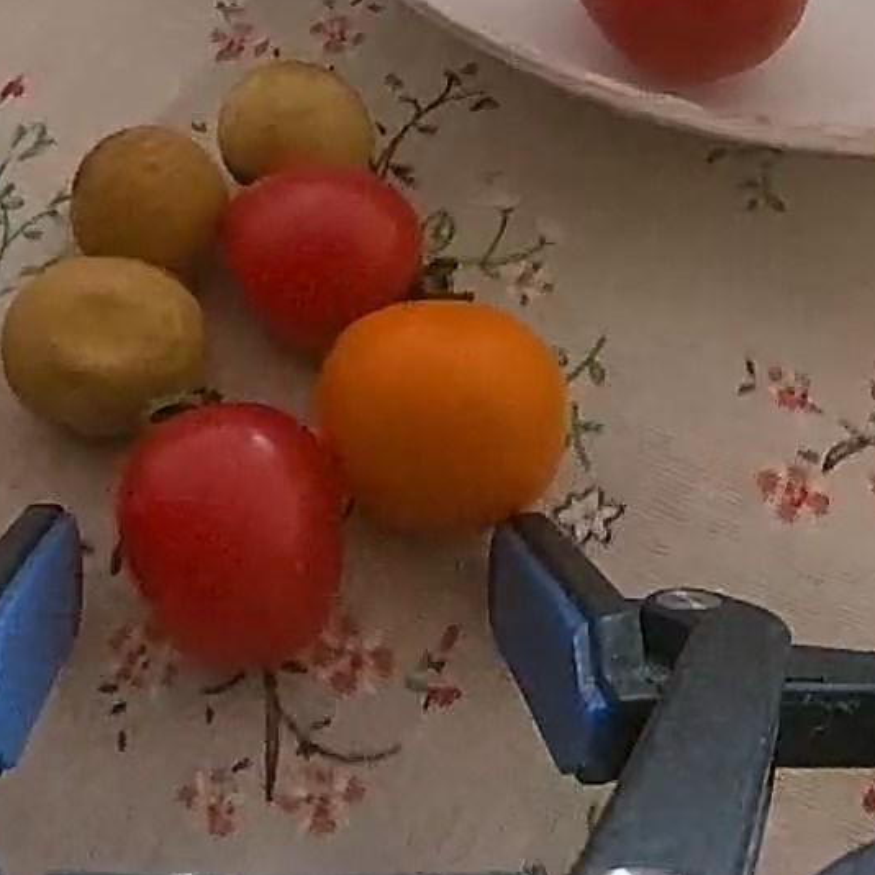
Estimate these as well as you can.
For the tan fruit @ (102, 340) to reach the location of the red tomato @ (230, 502), what distances along the camera's left/right, up/down and forward/back are needed?
=> 1.8 cm to the right, 1.9 cm down and 1.8 cm back.
Is the red tomato @ (230, 502) too wide for the jaws at an opening of 4 cm?
=> No.
